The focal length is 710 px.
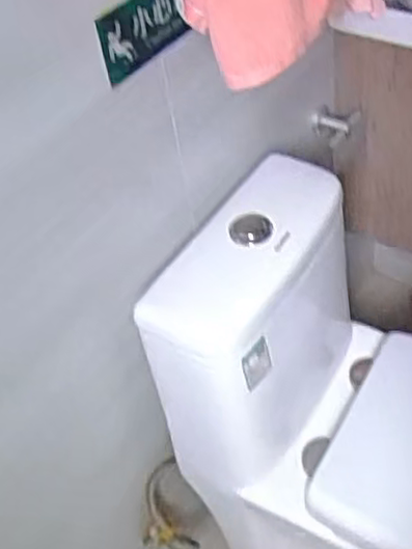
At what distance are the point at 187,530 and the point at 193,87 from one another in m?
0.77

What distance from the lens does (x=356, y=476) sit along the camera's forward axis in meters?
0.99

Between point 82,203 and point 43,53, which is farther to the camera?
point 82,203

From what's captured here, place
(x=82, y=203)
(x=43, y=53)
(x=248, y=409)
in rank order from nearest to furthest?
(x=43, y=53), (x=82, y=203), (x=248, y=409)

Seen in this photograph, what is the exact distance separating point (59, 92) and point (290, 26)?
249 mm

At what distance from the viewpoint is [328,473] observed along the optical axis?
3.280 feet

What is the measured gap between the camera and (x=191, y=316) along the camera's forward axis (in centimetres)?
89.5

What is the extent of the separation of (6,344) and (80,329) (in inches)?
3.71

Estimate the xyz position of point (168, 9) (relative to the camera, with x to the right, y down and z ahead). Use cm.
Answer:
(-4.2, -29.1, 77.2)

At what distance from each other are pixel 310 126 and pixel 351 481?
57.4 centimetres

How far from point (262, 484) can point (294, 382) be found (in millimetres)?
156

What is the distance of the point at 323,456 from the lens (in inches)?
40.60

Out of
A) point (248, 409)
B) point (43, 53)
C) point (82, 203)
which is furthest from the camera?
point (248, 409)

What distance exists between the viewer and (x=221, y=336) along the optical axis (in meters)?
0.91

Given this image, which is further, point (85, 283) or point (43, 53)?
point (85, 283)

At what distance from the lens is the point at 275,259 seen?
0.90 meters

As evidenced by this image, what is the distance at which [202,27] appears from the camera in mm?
668

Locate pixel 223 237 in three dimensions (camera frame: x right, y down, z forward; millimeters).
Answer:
(23, -48, 912)

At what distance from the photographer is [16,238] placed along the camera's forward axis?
834 mm

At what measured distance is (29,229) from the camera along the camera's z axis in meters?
0.84

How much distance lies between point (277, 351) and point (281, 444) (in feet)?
0.46

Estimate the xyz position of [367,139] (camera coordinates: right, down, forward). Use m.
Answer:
(0.279, -0.233, 1.198)
